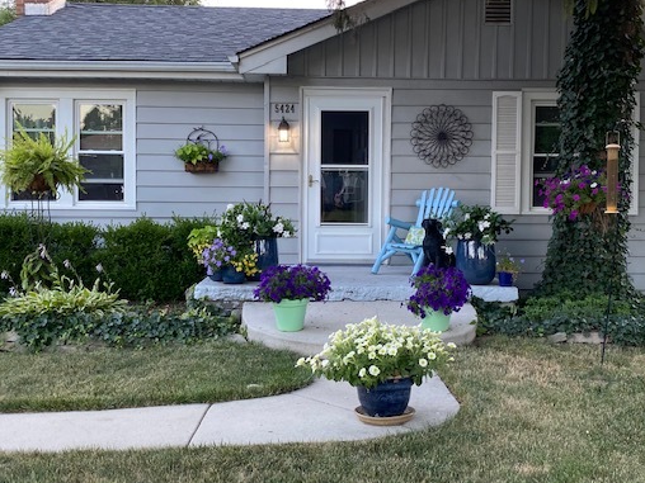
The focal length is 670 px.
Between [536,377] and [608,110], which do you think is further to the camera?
[608,110]

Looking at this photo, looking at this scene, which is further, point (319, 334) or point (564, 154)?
point (564, 154)

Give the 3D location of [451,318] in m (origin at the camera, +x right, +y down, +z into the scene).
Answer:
(1.04, 0.62, 5.39)

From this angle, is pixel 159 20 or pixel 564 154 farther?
pixel 159 20

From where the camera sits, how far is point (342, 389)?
4.13 metres

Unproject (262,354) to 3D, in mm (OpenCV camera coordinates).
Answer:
(-432, 811, 4861)

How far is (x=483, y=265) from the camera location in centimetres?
626

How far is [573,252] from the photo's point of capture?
6.19m

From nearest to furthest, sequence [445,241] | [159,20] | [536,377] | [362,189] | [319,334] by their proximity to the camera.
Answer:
1. [536,377]
2. [319,334]
3. [445,241]
4. [362,189]
5. [159,20]

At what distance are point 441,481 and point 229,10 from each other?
8701 millimetres

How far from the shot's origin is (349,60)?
6986mm

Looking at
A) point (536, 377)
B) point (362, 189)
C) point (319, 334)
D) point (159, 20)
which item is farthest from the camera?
point (159, 20)

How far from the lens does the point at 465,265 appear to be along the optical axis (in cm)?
628

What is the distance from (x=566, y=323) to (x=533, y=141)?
2.55 metres

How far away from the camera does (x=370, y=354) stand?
328cm

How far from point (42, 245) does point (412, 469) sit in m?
4.74

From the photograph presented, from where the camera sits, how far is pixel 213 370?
14.6ft

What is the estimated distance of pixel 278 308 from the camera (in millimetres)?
5125

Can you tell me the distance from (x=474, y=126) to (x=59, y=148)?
4.19m

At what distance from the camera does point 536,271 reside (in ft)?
23.5

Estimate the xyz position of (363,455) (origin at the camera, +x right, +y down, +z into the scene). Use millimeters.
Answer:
(186, 958, 3021)

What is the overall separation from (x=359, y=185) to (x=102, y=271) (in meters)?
2.78

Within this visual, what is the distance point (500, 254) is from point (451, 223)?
1061 millimetres
